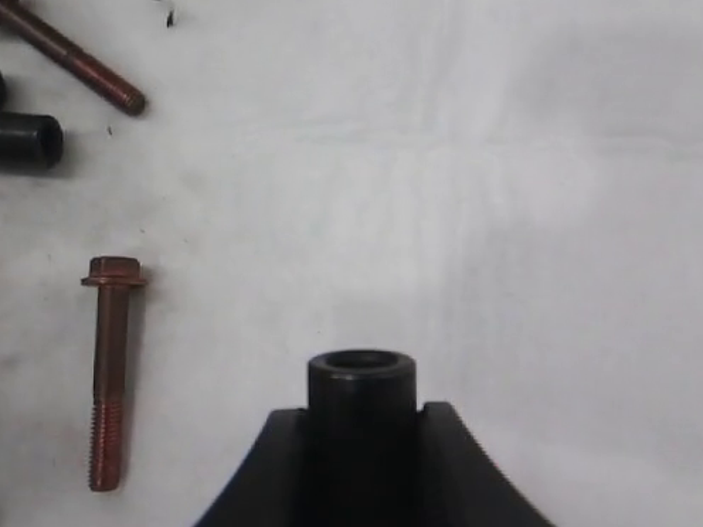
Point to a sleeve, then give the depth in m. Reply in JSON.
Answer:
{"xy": [362, 509], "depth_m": 0.103}

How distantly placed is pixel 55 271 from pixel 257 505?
0.161 metres

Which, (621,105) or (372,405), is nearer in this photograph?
(372,405)

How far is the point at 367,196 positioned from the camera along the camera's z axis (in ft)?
0.715

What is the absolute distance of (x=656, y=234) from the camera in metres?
0.213

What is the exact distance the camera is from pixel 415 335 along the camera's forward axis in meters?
0.213

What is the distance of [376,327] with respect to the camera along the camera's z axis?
21.4 centimetres

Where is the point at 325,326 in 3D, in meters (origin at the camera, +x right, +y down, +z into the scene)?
(-0.008, 0.019, 0.214)

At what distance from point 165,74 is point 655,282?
166mm

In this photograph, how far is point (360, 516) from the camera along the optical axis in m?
0.103

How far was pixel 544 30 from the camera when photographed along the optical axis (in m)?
0.220

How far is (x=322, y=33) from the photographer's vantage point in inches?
8.76

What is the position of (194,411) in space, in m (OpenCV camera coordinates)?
(-0.047, 0.045, 0.213)

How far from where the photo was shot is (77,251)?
219mm

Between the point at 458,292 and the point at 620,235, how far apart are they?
0.052m

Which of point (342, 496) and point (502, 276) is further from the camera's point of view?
point (502, 276)

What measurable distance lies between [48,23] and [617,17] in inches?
7.13
